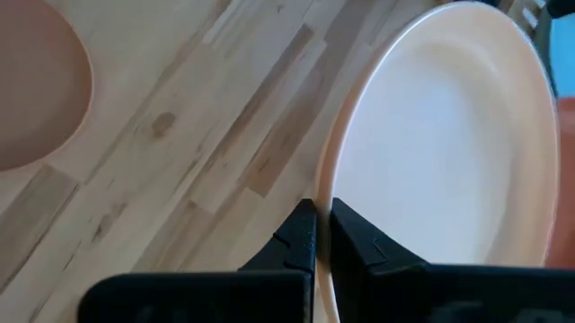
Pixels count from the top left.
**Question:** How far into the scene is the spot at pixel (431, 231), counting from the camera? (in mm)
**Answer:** Around 159 mm

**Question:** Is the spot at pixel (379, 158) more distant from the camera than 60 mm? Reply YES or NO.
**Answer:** YES

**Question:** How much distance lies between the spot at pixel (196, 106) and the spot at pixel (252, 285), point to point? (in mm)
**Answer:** Around 344 mm

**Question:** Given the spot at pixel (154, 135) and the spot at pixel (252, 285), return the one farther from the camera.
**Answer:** The spot at pixel (154, 135)

